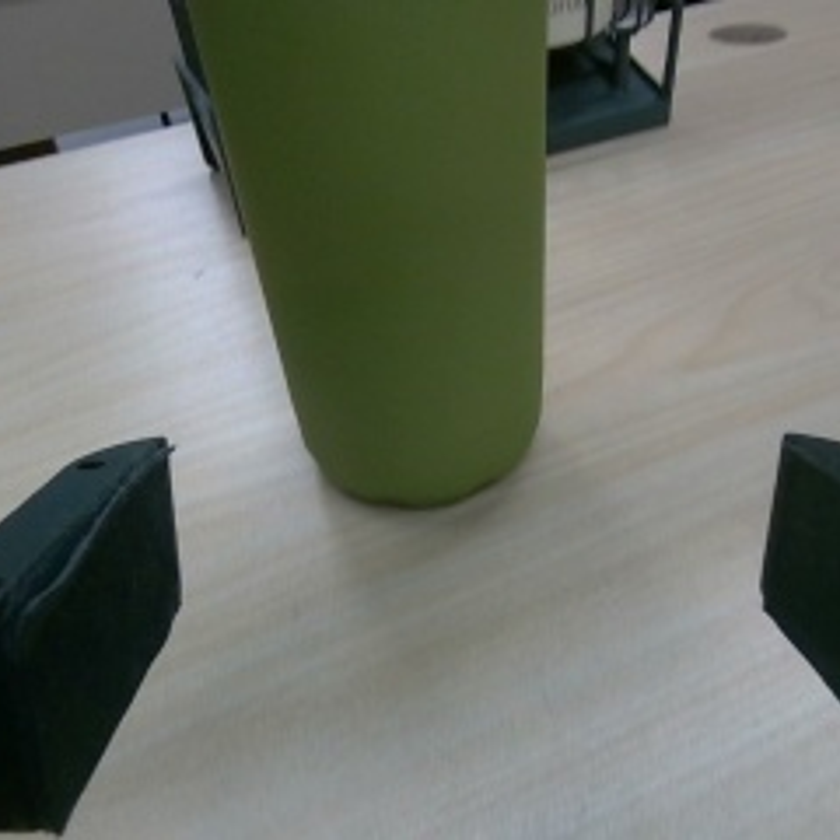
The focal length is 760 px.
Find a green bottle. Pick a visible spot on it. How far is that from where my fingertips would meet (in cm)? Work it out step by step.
Where the fingertips would meet: pixel (477, 471), depth ≈ 11.4 cm
Green bottle: pixel (379, 96), depth ≈ 13.9 cm
Forward = object depth - fingertip depth = 13.9 - 11.4 = 2.5 cm
Right of the fingertips ≈ -1.6 cm
Down from the fingertips ≈ -6.7 cm
Straight-line distance = √(forward² + right² + down²) = √(2.5² + (-1.6)² + (-6.7)²) = 7.3 cm
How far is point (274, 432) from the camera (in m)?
0.238
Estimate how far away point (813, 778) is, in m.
0.144
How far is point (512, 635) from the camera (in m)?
0.175
